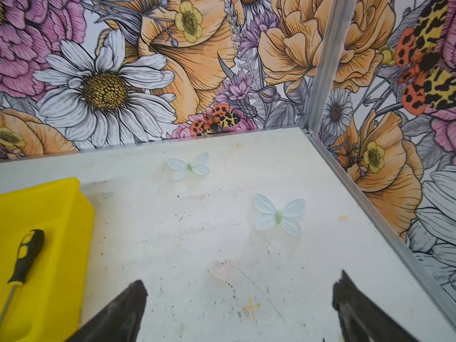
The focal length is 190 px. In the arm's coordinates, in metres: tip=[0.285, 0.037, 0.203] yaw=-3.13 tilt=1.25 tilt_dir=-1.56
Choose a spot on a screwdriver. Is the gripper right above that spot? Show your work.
Screwdriver: at (22, 260)
Where the gripper would land: below the image
Gap right in the image ≈ -0.329 m
Gap up in the image ≈ 0.097 m
Image right, in the arm's axes = (cos(yaw), sin(yaw)) = (cos(-3.13), sin(-3.13)) = (-1.000, -0.012)
Image up, in the arm's axes = (-sin(yaw), cos(yaw)) = (0.012, -1.000)
Move = gap right * image right + gap up * image up = -0.329 * (-1.000, -0.012) + 0.097 * (0.012, -1.000) = (0.330, -0.093) m
Target = tip + move = (0.285, 0.037) + (0.330, -0.093) = (0.615, -0.056) m
Length of the move = sqrt(0.330^2 + (-0.093)^2) = 0.343 m
Lined up (within 0.02 m)? 0.343 >= 0.02, so no
